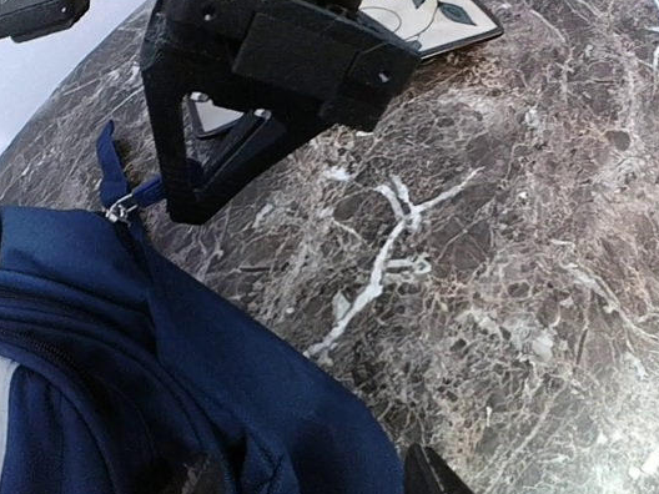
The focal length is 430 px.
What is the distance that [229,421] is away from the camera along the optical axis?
0.144 m

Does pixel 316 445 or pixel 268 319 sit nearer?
pixel 316 445

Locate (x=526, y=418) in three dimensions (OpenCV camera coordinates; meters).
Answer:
(0.085, 0.073, 0.162)

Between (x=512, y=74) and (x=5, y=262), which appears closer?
(x=5, y=262)

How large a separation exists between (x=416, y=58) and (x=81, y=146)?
0.295 meters

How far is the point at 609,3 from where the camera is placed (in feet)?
0.854

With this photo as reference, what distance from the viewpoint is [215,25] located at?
8.1cm

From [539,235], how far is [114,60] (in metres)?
0.380

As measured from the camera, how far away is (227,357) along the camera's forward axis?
152 mm

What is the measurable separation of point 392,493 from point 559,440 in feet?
0.256

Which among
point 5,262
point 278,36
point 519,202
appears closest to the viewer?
point 278,36

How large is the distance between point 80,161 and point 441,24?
0.283 m

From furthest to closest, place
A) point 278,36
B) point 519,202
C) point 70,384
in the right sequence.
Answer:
1. point 519,202
2. point 70,384
3. point 278,36

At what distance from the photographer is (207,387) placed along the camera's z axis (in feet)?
0.476

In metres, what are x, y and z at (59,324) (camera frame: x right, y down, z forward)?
(-0.100, 0.029, 0.136)

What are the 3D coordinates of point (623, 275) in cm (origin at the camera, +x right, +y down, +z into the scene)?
(14.5, 1.4, 17.7)

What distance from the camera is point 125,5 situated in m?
0.391

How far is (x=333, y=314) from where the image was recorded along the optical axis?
19.9 cm

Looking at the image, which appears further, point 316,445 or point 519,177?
point 519,177

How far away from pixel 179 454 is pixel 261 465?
0.031m

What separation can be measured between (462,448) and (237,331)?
106 millimetres

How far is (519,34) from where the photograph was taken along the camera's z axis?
0.258 metres

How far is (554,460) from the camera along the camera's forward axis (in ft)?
0.494
